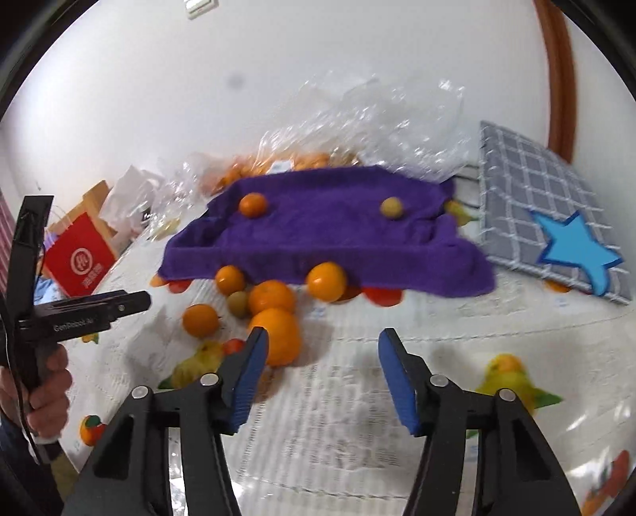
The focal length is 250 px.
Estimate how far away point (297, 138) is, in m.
0.449
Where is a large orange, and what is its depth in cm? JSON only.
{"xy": [281, 325], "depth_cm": 16.5}
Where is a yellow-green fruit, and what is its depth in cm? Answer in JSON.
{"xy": [237, 301], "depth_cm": 21.3}
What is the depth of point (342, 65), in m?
0.375
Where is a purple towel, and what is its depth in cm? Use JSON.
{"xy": [323, 215], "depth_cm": 32.2}
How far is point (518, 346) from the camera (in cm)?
14.4
